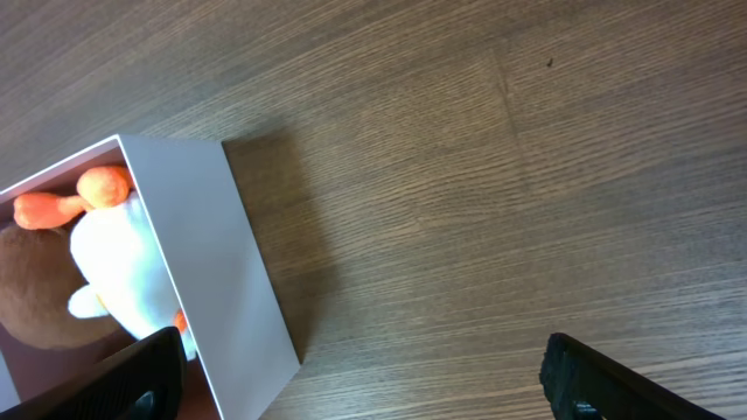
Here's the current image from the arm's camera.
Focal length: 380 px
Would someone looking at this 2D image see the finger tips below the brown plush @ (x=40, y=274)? Yes.
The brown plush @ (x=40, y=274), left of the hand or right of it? Looks like left.
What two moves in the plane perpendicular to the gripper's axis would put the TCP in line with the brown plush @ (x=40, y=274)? The gripper should go 230 millimetres to the left and 79 millimetres down.
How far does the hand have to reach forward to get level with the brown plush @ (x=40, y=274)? About 144 millimetres along the axis.
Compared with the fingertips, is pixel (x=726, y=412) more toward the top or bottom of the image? Pixel (x=726, y=412) is nearer the bottom of the image than the fingertips.
